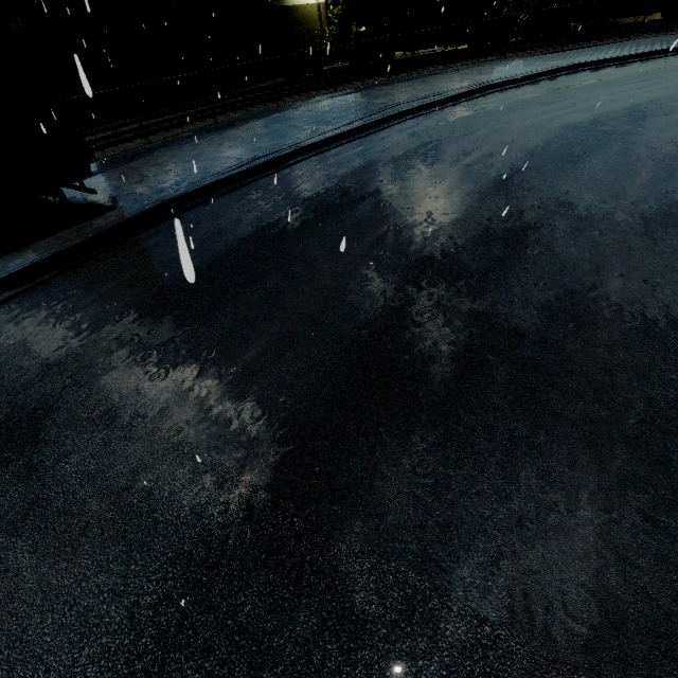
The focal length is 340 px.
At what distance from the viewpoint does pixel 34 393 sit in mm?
4379

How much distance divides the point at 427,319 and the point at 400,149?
26.5ft

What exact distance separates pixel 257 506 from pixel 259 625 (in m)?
0.82

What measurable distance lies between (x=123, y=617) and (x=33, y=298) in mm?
6222

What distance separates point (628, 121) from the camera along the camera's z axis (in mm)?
9703

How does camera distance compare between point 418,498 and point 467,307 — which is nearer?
point 418,498

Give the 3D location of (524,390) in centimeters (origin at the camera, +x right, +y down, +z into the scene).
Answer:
(193, 53, 352)

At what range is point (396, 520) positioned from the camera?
275 centimetres

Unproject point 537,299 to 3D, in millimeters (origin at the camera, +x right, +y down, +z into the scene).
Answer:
(2662, -532, 4543)

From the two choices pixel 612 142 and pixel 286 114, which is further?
pixel 286 114

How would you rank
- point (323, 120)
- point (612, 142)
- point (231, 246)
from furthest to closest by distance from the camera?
point (323, 120)
point (612, 142)
point (231, 246)

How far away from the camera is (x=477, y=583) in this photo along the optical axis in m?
2.39

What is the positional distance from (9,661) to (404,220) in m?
7.33

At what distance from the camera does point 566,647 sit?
2.11 meters

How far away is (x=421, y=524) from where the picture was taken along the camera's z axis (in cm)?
271

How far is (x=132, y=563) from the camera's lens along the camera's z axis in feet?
9.05

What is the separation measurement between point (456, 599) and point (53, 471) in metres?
3.94

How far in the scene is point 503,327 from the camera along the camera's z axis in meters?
4.23

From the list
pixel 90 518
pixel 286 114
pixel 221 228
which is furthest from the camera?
pixel 286 114

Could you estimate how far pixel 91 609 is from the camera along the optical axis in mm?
2557

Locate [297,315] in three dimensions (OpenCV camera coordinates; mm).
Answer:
(-609, -347, 4930)

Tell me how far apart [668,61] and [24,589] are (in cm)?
2629

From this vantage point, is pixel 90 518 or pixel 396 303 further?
pixel 396 303
